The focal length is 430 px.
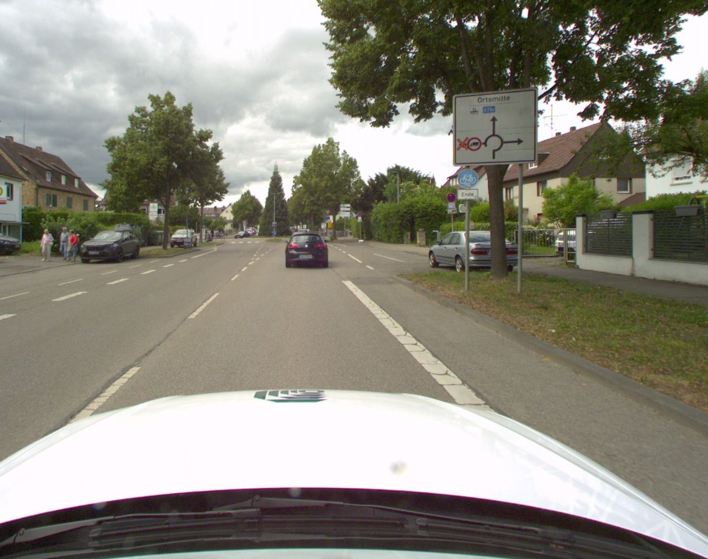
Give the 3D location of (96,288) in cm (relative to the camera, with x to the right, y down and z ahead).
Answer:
(-715, 28, 1104)

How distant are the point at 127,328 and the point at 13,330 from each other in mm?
1791

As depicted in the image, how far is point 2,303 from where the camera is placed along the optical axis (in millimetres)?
8506

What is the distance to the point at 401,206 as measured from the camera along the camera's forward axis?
3690cm

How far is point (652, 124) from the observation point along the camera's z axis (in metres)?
13.1

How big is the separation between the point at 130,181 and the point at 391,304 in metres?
23.1

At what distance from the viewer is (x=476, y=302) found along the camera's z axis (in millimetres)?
8467

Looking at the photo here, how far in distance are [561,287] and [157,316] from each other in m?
8.44

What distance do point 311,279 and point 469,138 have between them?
6.17m

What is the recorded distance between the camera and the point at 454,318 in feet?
25.1

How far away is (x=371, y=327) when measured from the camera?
6959 millimetres

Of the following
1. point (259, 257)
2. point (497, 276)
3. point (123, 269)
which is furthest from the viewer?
point (259, 257)

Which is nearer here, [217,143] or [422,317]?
[422,317]

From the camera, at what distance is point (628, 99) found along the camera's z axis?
11.1 m

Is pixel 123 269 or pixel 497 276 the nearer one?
pixel 497 276

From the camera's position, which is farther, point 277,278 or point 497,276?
point 277,278

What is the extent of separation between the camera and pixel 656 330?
6507mm

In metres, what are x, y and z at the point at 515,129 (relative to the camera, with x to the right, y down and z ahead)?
(3.24, -3.07, 9.22)

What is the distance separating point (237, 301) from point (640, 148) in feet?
42.9

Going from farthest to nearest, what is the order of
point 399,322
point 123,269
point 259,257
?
point 259,257 > point 123,269 > point 399,322

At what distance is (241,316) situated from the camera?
24.6 ft

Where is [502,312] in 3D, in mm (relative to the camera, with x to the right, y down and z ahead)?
(2369, 496, 7736)

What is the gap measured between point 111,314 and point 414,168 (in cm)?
4261
